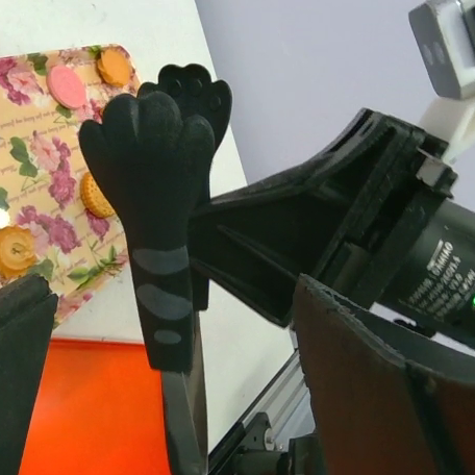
[INFO] axial distance tip to the pink cookie at (65,83): 306 millimetres
[INFO] gripper approach distance the orange cookie at (9,253): 124 millimetres
[INFO] L/R of the orange cookie at (9,253) w.r.t. gripper: left
[INFO] sideways offset of the pink cookie at (65,83) from fingertips: 115 millimetres to the left
